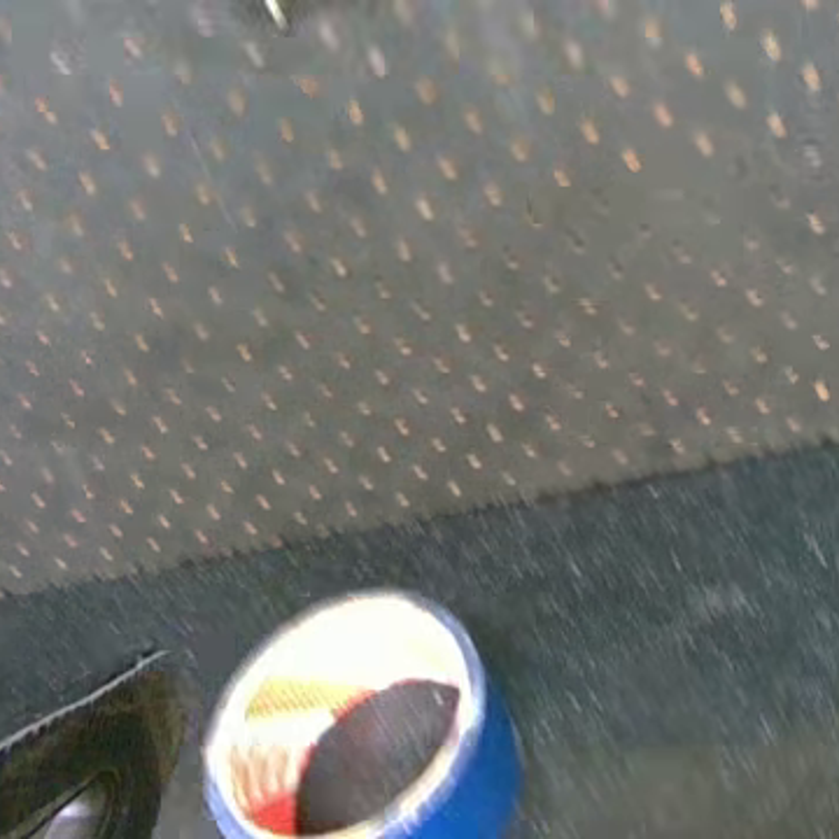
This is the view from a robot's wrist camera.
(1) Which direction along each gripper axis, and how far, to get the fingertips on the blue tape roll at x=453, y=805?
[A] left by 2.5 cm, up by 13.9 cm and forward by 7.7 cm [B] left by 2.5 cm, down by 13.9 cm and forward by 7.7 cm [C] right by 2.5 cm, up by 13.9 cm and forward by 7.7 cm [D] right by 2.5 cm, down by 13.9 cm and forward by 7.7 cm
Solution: B
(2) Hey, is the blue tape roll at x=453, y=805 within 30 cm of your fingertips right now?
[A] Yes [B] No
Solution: A
